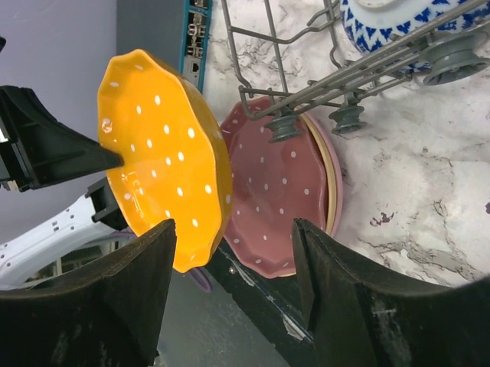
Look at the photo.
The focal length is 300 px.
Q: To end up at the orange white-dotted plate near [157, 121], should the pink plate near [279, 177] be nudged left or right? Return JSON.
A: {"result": "left"}
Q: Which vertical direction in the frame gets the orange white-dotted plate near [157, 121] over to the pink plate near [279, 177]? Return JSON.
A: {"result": "down"}
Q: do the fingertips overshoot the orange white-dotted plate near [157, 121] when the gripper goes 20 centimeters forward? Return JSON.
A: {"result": true}
